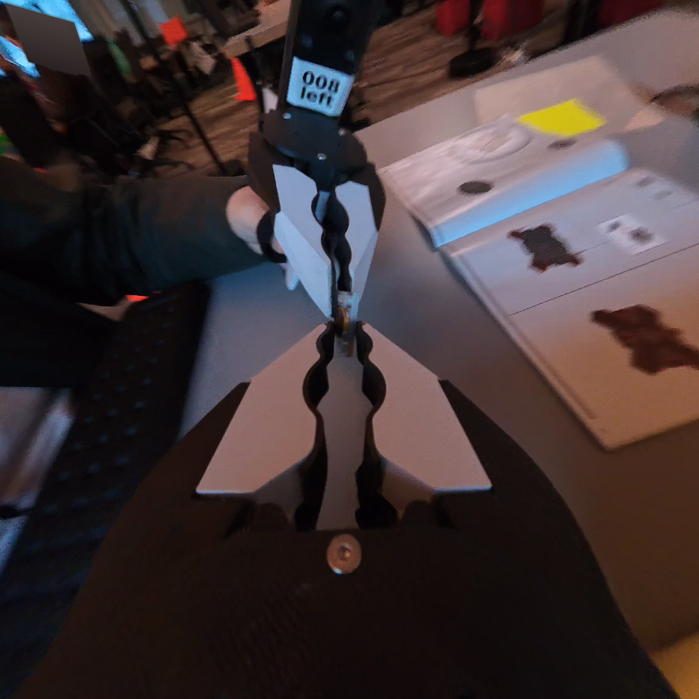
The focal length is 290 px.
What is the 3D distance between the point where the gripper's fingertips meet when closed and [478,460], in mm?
98

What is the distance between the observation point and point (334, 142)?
0.673ft

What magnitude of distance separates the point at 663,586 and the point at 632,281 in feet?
0.571

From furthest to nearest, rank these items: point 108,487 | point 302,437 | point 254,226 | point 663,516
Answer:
point 254,226 → point 108,487 → point 663,516 → point 302,437

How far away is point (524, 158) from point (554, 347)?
0.231m

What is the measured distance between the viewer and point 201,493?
6.4 centimetres

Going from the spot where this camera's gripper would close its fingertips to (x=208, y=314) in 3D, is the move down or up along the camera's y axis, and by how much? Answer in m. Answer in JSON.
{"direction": "up", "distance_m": 0.023}

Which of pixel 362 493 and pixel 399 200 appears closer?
pixel 362 493

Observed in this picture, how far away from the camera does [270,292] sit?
30.1 cm

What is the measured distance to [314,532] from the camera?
5.3 centimetres

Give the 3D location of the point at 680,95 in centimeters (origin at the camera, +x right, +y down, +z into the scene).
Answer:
(34.0, -26.0, 30.1)

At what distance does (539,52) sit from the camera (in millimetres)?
2213

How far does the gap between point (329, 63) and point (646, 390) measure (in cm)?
26.1

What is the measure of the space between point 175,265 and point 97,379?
0.141 metres

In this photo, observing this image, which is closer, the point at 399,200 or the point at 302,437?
the point at 302,437

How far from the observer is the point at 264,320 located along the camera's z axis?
27.8 cm

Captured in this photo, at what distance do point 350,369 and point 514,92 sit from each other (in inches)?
18.56

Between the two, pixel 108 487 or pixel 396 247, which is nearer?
pixel 108 487

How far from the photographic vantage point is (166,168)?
317.5 cm

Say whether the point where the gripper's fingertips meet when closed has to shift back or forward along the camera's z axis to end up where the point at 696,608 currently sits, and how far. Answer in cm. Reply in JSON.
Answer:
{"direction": "back", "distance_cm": 4.0}

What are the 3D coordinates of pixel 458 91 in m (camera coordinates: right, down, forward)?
(0.171, -0.405, 0.460)

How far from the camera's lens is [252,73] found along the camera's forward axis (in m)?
1.365

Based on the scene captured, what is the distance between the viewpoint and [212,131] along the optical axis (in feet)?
11.685

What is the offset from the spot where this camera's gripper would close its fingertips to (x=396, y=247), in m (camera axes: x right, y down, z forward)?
(0.048, -0.087, 0.133)

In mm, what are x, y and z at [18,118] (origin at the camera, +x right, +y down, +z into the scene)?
(-1815, -1267, 1609)

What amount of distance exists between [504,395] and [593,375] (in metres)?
0.051

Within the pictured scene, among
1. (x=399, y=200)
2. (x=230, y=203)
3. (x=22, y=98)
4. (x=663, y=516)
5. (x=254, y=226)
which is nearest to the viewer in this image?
(x=663, y=516)
